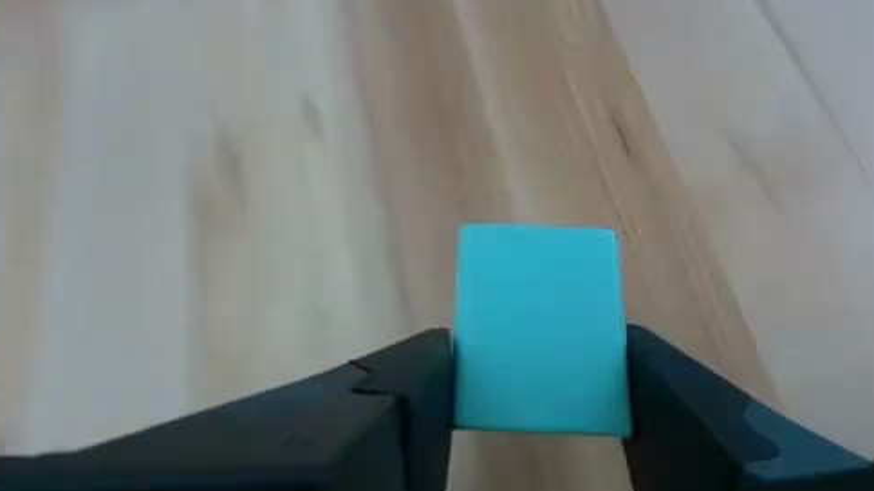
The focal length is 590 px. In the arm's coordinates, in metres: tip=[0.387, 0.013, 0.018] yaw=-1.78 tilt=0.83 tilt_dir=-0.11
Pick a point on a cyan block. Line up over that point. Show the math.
Cyan block: at (542, 338)
Spot straight below the gripper: (527, 358)
Gap right in the image ≈ 0.003 m
Gap up in the image ≈ 0.000 m
Image right, in the arm's axes = (cos(yaw), sin(yaw)) = (cos(-1.78), sin(-1.78)) = (-0.208, -0.978)
Image up, in the arm's axes = (-sin(yaw), cos(yaw)) = (0.978, -0.208)
Move = gap right × image right + gap up × image up = 0.003 × (-0.208, -0.978) + 0.000 × (0.978, -0.208) = (-0.001, -0.003) m
New position = tip + move = (0.387, 0.013) + (-0.001, -0.003) = (0.386, 0.010) m
Length of the move = √((-0.001)² + (-0.003)²) = 0.003 m
Lined up already (within 0.02 m)? 0.003 < 0.02, so yes
